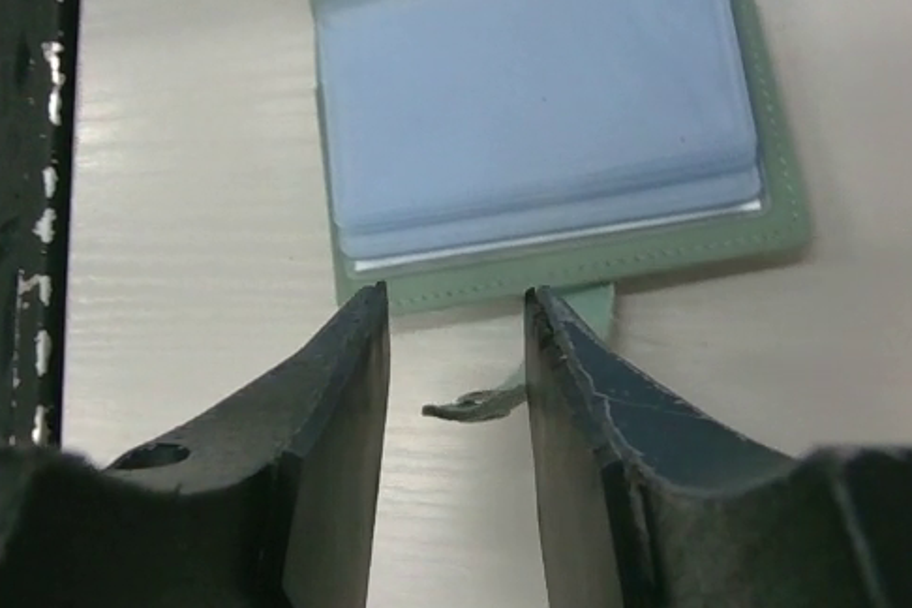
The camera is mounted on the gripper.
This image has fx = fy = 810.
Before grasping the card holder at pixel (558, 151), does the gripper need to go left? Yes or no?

no

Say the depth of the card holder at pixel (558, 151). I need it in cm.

17.4 cm

